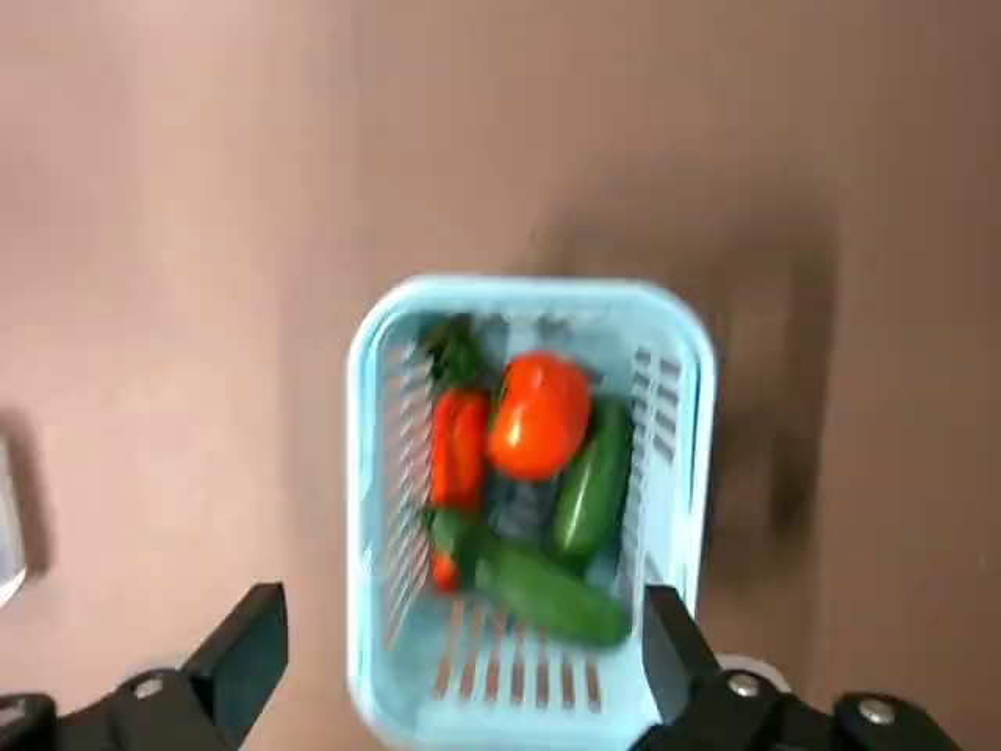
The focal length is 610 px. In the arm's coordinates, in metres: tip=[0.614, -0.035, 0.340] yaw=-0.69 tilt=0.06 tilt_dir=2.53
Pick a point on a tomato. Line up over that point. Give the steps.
Tomato: at (541, 415)
Where the gripper would land: (515, 413)
Gap right in the image ≈ 0.018 m
Gap up in the image ≈ 0.000 m
Image right, in the arm's axes = (cos(yaw), sin(yaw)) = (cos(-0.69), sin(-0.69)) = (0.771, -0.637)
Image up, in the arm's axes = (-sin(yaw), cos(yaw)) = (0.637, 0.771)
Move = gap right × image right + gap up × image up = 0.018 × (0.771, -0.637) + 0.000 × (0.637, 0.771) = (0.014, -0.011) m
Goal = tip + move = (0.614, -0.035) + (0.014, -0.011) = (0.628, -0.046) m
Length of the move = √(0.014² + (-0.011)²) = 0.018 m
Lined up before moving (within 0.02 m)? 0.018 < 0.02, so yes
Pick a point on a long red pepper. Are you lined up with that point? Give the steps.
Long red pepper: at (455, 446)
Where the gripper would land: (515, 413)
Gap right in the image ≈ -0.046 m
Gap up in the image ≈ -0.031 m
Image right, in the arm's axes = (cos(yaw), sin(yaw)) = (cos(-0.69), sin(-0.69)) = (0.771, -0.637)
Image up, in the arm's axes = (-sin(yaw), cos(yaw)) = (0.637, 0.771)
Move = gap right × image right + gap up × image up = -0.046 × (0.771, -0.637) + (-0.031) × (0.637, 0.771) = (-0.055, 0.005) m
Goal = tip + move = (0.614, -0.035) + (-0.055, 0.005) = (0.559, -0.030) m
Length of the move = √((-0.055)² + 0.005²) = 0.055 m
Lined up (within 0.02 m)? 0.055 ≥ 0.02, so no
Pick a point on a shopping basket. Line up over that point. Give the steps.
Shopping basket: at (371, 515)
Where the gripper would land: (515, 413)
Gap right in the image ≈ -0.081 m
Gap up in the image ≈ -0.048 m
Image right, in the arm's axes = (cos(yaw), sin(yaw)) = (cos(-0.69), sin(-0.69)) = (0.771, -0.637)
Image up, in the arm's axes = (-sin(yaw), cos(yaw)) = (0.637, 0.771)
Move = gap right × image right + gap up × image up = -0.081 × (0.771, -0.637) + (-0.048) × (0.637, 0.771) = (-0.093, 0.015) m
Goal = tip + move = (0.614, -0.035) + (-0.093, 0.015) = (0.521, -0.020) m
Length of the move = √((-0.093)² + 0.015²) = 0.094 m
Lined up before moving (within 0.02 m)? 0.094 ≥ 0.02, so no
